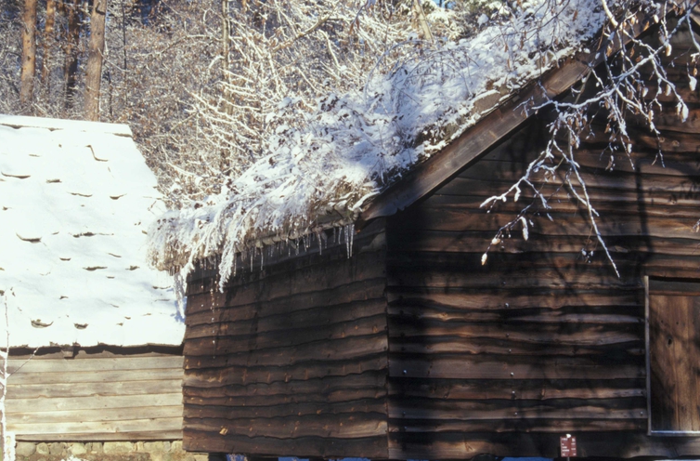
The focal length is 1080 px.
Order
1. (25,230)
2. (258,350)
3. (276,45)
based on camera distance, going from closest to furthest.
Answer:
(258,350), (25,230), (276,45)

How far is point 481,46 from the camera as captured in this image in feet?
37.4

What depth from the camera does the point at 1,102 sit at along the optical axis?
35.3 metres

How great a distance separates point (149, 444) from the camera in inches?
647

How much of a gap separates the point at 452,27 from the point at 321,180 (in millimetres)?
12592

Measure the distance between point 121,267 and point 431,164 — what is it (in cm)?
877

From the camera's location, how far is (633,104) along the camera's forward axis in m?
10.2

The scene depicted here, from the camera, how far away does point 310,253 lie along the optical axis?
37.4ft

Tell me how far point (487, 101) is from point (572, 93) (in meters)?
1.08

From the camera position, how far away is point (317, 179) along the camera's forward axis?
1015 centimetres

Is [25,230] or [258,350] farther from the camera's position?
[25,230]

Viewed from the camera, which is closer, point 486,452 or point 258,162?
point 486,452

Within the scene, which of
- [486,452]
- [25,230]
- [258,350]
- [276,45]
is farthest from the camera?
[276,45]

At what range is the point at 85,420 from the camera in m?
16.0

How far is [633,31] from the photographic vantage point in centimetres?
1044

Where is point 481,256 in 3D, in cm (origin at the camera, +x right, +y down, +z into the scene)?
(125, 24, 1026)

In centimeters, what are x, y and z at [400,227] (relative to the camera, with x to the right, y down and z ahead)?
(47, -3, 998)

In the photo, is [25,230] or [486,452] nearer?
[486,452]

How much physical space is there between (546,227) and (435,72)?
208 cm

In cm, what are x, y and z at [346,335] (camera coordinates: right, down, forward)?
(-3, 103, 1049)

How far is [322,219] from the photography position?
1033 centimetres

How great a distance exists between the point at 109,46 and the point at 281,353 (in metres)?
24.7

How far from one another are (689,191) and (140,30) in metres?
23.8
